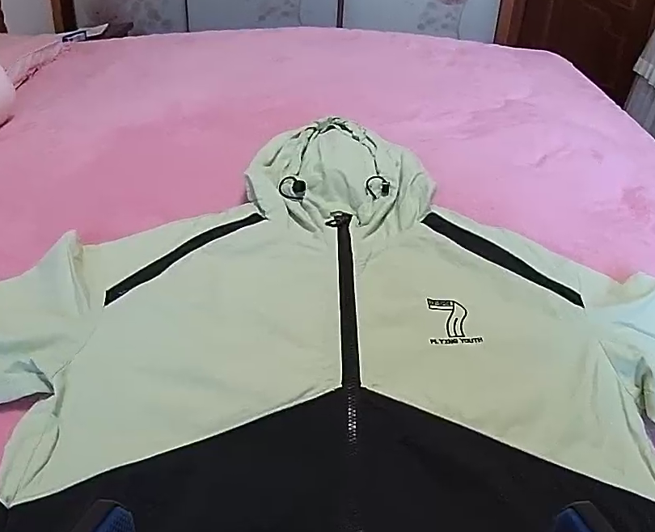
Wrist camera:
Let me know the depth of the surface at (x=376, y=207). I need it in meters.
0.586 m.

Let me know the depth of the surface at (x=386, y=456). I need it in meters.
0.337 m.

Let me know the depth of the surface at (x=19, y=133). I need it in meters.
0.889 m.

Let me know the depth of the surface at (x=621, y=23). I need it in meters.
2.333 m.

